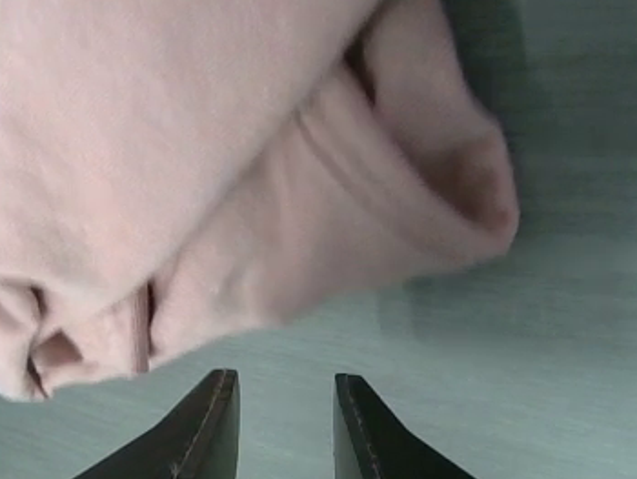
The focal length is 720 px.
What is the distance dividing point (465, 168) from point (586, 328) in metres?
0.041

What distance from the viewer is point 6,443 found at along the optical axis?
1.163 ft

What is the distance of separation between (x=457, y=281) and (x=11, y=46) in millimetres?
90

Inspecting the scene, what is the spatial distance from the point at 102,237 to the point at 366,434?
0.216 ft

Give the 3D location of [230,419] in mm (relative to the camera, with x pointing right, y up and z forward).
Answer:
(-15, -31, 120)

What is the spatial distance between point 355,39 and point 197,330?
72mm

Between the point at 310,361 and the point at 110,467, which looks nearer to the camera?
the point at 110,467

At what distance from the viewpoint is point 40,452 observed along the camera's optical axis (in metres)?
0.334

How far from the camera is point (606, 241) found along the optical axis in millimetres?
119

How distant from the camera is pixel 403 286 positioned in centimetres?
14.8

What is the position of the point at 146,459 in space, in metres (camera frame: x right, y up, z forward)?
(-0.022, -0.029, 0.090)

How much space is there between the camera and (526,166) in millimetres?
119

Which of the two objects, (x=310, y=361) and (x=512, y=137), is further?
(x=310, y=361)

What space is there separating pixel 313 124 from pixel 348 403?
0.151ft

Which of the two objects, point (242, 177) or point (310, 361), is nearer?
point (242, 177)

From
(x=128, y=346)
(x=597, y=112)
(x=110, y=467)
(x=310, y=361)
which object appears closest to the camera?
(x=110, y=467)

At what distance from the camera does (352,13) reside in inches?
3.77

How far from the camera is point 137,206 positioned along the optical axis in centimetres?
12.7

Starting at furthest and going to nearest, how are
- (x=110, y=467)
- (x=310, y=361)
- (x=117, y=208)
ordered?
(x=310, y=361) > (x=117, y=208) > (x=110, y=467)

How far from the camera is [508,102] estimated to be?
114 millimetres

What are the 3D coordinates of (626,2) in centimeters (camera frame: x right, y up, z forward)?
(4.1, 3.1, 9.8)

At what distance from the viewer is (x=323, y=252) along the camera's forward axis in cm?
12.5
